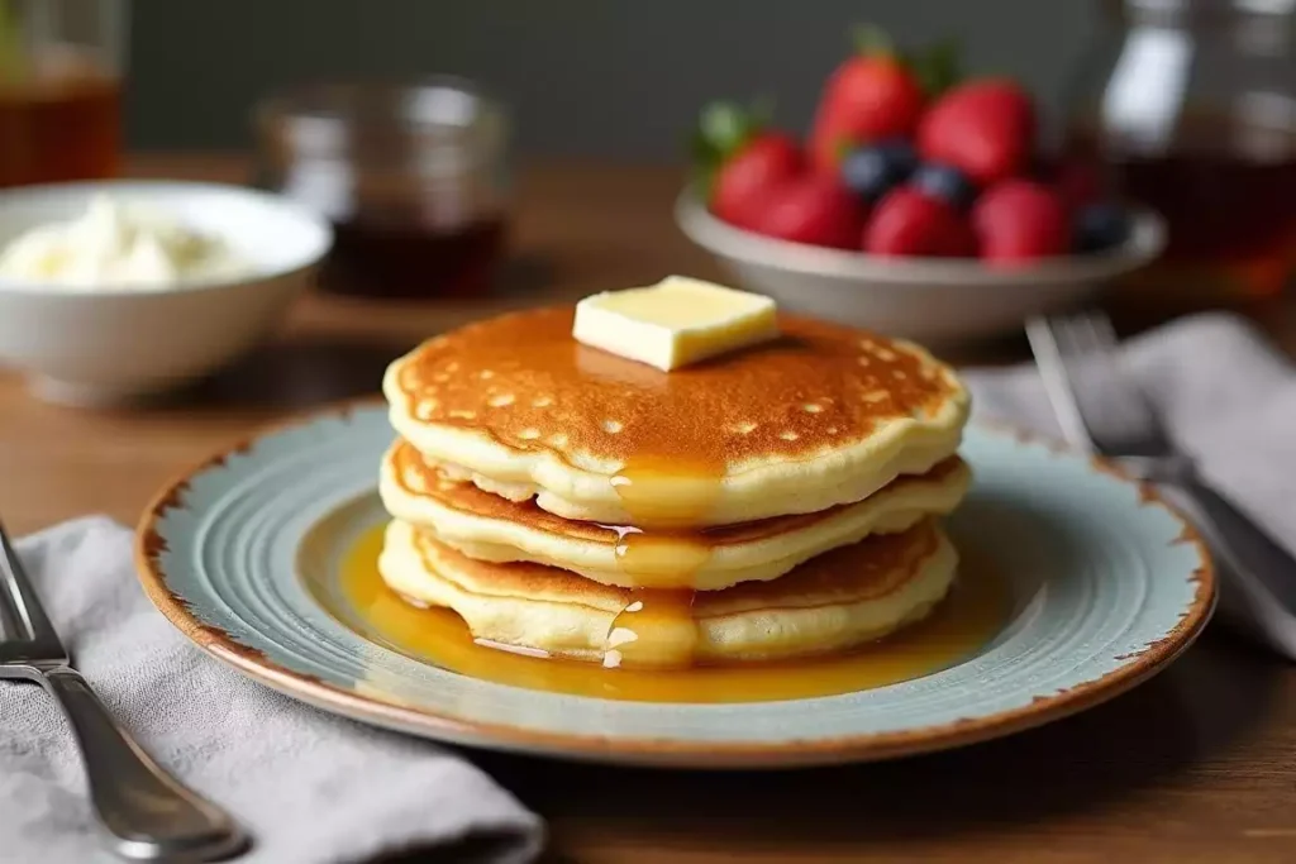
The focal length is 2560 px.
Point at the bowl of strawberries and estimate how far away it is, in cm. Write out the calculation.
Position in the image: (909, 203)
Edge pixels: (695, 175), (1162, 237)
Size in pixels = sqrt((1162 - 695)^2 + (237 - 175)^2) = 471 px
Physical size ≈ 14.8 cm
Distance from the camera = focal length * physical size / size in pixels = 2560 * 14.8 / 471 = 80.4 cm
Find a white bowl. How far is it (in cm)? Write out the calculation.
Position in the image: (913, 280)
Edge pixels: (680, 225), (1153, 257)
Size in pixels = sqrt((1153 - 680)^2 + (257 - 225)^2) = 474 px
Physical size ≈ 14.3 cm
Distance from the camera = focal length * physical size / size in pixels = 2560 * 14.3 / 474 = 77.2 cm
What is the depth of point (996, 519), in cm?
63.0
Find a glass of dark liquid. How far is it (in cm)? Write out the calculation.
Position in the image: (395, 181)
Edge pixels: (268, 99), (501, 252)
Size in pixels = sqrt((501 - 268)^2 + (252 - 99)^2) = 279 px
Physical size ≈ 9.1 cm
Distance from the camera = focal length * physical size / size in pixels = 2560 * 9.1 / 279 = 83.5 cm
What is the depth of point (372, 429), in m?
0.659
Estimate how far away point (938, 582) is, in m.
0.589
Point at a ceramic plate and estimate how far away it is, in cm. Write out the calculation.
Position in the image: (1024, 678)
Edge pixels: (146, 585), (1202, 624)
Size in pixels = sqrt((1202 - 146)^2 + (624 - 585)^2) = 1057 px
Physical size ≈ 23.3 cm
Distance from the camera = focal length * physical size / size in pixels = 2560 * 23.3 / 1057 = 56.4 cm
